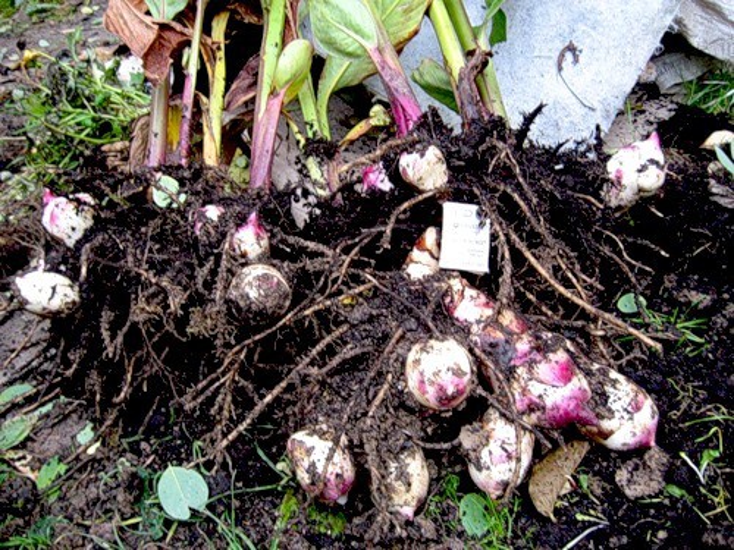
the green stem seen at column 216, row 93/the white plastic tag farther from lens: green stem
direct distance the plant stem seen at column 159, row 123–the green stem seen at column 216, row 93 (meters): 0.060
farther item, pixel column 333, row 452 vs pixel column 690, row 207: pixel column 690, row 207
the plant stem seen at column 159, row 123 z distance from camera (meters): 0.945
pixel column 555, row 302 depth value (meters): 0.846
